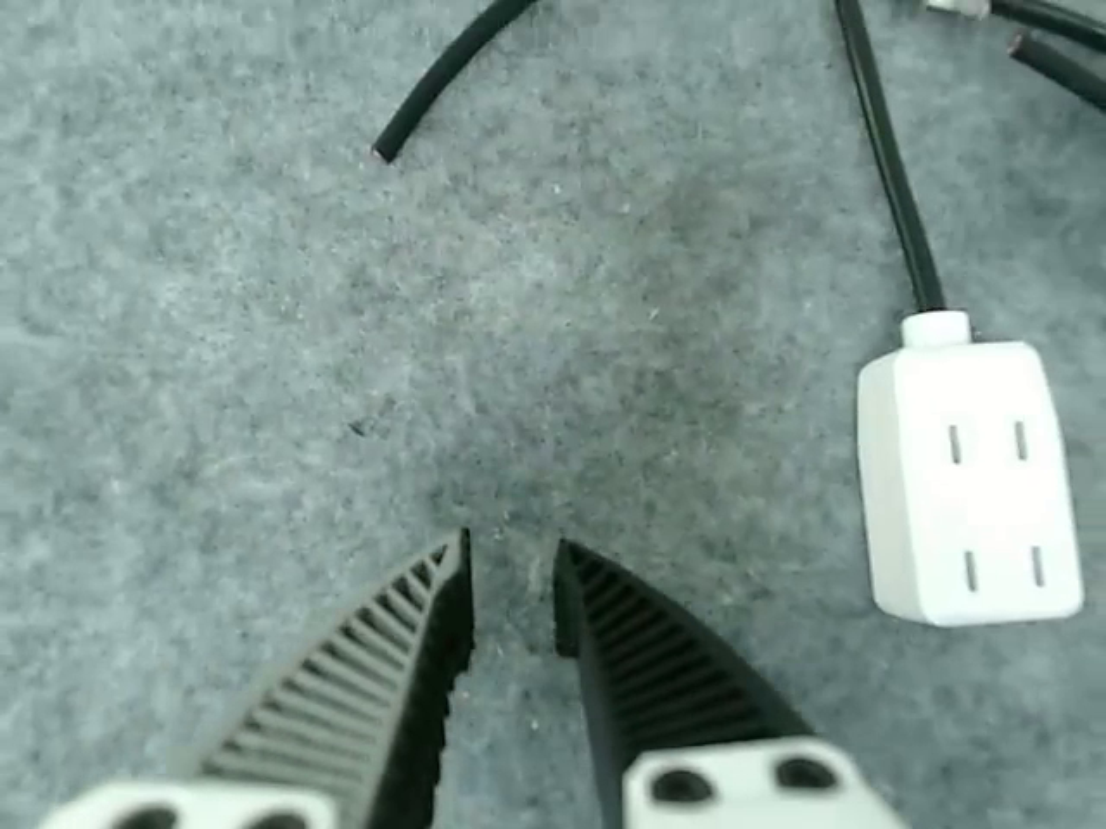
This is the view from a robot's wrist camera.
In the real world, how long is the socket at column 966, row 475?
0.051 meters.
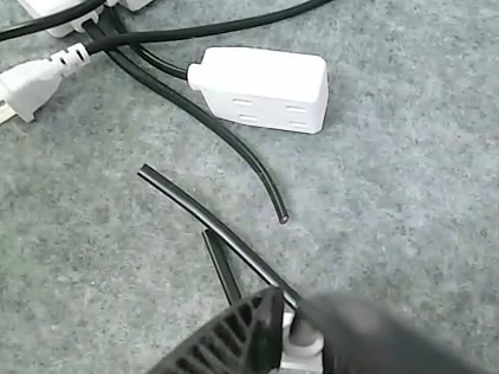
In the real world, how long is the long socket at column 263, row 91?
0.058 meters.
